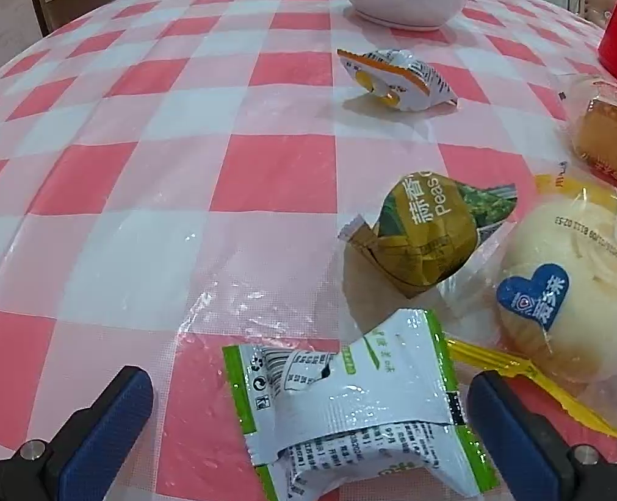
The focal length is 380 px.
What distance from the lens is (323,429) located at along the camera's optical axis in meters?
0.085

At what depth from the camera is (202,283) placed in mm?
141

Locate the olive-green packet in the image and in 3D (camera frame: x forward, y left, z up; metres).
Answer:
(430, 233), at (0.114, -0.038, 0.005)

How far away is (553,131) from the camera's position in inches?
8.57

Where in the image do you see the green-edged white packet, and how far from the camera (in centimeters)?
[354,410], 8.6 centimeters

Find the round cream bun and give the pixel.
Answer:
(592,288)

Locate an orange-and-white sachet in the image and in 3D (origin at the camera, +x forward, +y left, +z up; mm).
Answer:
(396, 78), at (196, -50, 99)

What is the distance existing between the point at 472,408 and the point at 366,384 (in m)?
0.040

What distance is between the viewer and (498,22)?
38.3cm

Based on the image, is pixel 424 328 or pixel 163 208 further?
pixel 163 208

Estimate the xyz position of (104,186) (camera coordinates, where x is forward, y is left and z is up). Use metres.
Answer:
(0.176, 0.107, 0.034)

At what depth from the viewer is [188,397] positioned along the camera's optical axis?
113 mm

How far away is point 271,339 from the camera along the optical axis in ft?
0.417

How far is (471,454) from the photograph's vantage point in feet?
0.278

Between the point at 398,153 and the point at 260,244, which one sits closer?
the point at 260,244

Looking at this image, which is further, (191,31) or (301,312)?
(191,31)

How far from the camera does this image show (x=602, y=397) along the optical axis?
106 millimetres

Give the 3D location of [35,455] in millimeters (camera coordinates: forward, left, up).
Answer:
(59, 62, -46)

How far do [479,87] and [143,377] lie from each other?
11.17 inches

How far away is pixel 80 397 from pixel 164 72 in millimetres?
243

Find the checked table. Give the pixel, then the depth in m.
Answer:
(134, 184), 0.175 m

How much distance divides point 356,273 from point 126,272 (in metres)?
0.094
